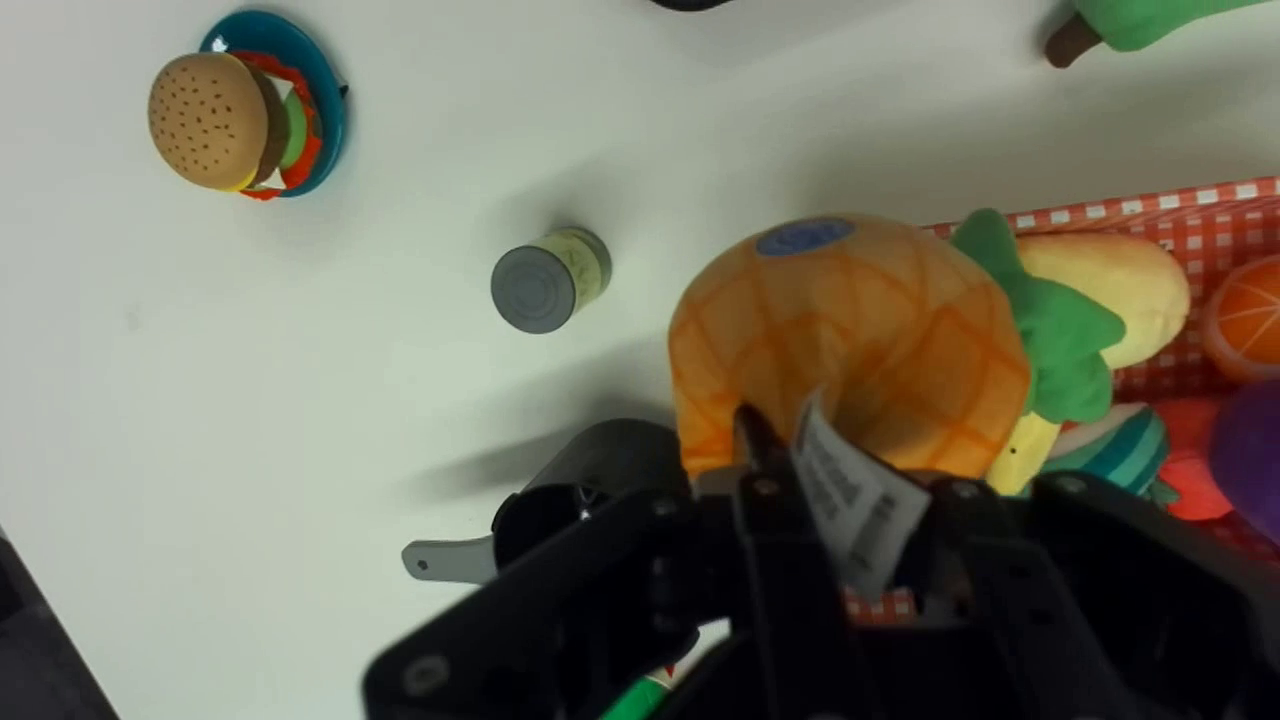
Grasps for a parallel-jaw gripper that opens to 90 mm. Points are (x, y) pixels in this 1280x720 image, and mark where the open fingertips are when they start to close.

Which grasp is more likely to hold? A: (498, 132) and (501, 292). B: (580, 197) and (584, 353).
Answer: B

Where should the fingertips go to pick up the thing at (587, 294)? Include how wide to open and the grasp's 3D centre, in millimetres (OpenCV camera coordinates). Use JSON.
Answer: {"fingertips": [[520, 222], [588, 330]], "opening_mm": 65, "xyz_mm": [-46, -44, 378]}

